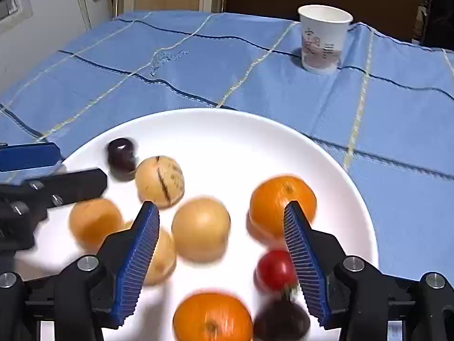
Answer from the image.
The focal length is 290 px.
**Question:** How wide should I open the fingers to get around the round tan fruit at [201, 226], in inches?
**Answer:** 1.5 inches

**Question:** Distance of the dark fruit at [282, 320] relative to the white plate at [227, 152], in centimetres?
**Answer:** 15.5 centimetres

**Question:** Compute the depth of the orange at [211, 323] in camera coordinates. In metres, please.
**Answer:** 0.126 metres

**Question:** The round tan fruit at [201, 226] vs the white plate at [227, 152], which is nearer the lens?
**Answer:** The round tan fruit

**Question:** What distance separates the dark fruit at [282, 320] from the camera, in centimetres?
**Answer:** 13.4 centimetres

